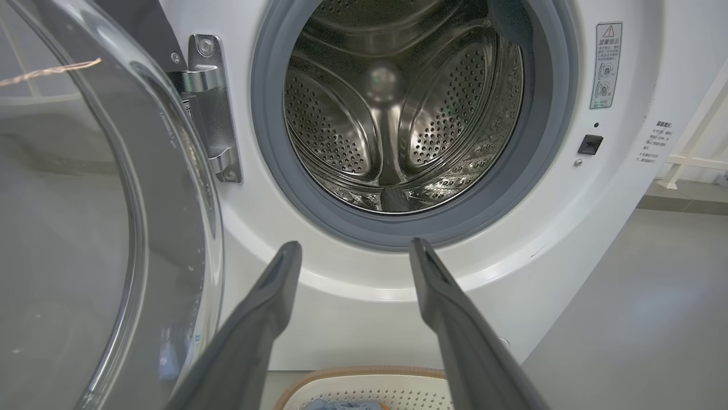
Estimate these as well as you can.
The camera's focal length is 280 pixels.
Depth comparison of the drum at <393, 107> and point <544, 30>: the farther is the drum at <393, 107>.
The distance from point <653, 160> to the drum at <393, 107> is 0.443m.
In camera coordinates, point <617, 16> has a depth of 0.242m.
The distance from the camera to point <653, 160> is 0.301m.
